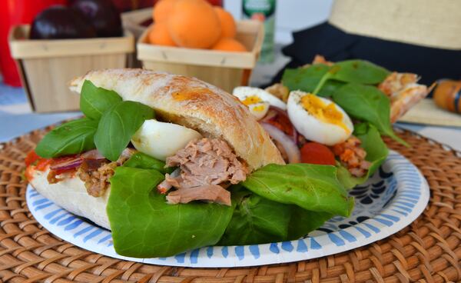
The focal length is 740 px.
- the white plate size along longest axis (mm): 229
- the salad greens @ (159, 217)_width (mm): 66
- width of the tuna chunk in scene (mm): 51
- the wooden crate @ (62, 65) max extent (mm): 124
